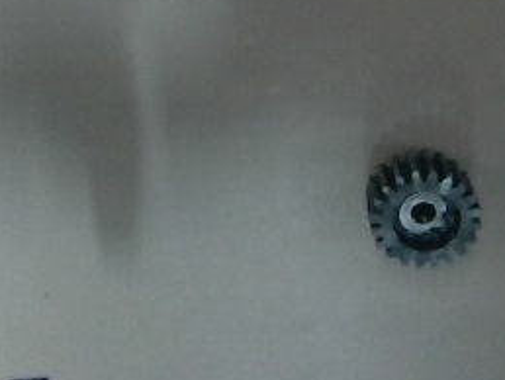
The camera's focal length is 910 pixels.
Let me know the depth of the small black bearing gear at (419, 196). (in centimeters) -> around 17.9 cm
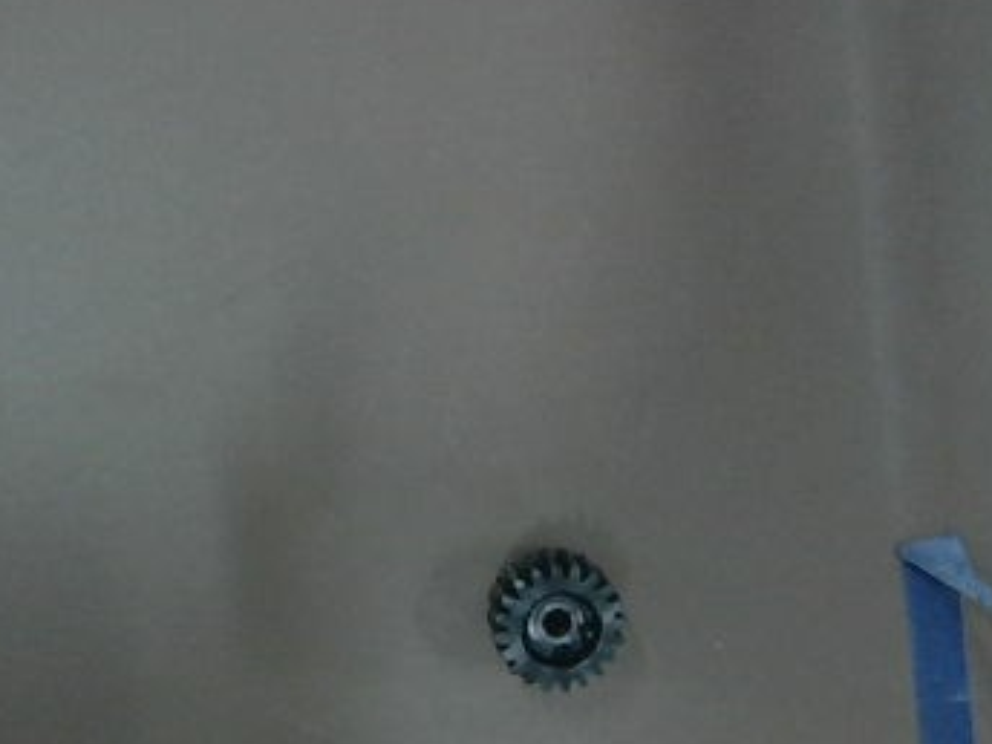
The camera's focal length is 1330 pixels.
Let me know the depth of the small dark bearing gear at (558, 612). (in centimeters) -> around 21.2 cm
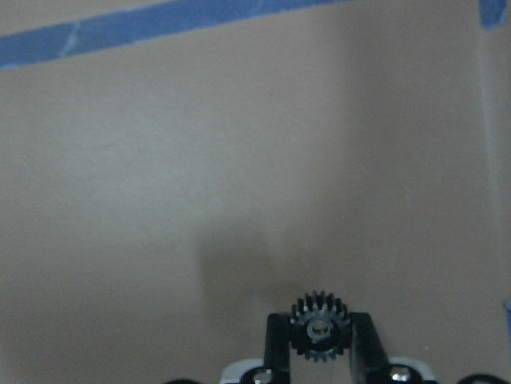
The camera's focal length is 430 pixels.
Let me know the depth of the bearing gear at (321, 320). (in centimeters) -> around 15.3 cm
